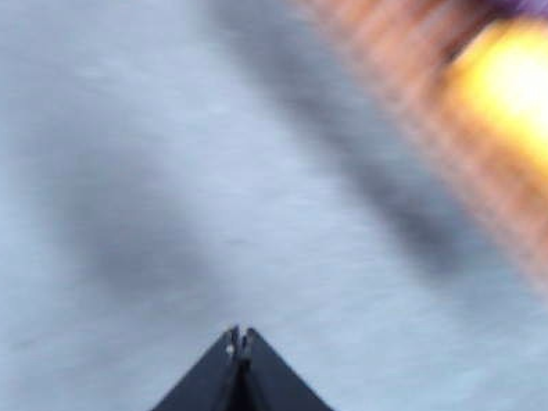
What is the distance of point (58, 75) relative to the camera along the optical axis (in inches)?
18.22

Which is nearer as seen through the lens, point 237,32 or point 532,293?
point 532,293

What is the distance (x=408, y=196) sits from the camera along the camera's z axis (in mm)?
442

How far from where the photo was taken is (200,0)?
0.507m

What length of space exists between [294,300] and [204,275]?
0.060 metres

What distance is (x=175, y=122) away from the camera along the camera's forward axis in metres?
0.453

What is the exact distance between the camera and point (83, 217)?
16.26 inches

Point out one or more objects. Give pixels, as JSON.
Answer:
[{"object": "blurred basket", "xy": [369, 42]}]

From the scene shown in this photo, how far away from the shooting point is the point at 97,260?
401 mm

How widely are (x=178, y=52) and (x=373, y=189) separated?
182 millimetres

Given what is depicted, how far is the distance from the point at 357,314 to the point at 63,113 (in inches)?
9.84

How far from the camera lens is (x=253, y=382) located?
10.5cm

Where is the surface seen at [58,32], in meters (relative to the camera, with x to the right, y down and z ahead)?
(-0.165, -0.133, 0.480)

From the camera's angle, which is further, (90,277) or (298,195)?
(298,195)

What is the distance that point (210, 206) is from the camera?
426mm

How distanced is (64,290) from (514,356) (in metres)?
0.283

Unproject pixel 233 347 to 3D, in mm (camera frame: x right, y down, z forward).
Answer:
(-8, 27, 117)

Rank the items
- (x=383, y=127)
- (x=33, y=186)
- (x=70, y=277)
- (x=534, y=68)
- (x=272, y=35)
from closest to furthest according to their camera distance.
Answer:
(x=534, y=68) < (x=70, y=277) < (x=33, y=186) < (x=383, y=127) < (x=272, y=35)
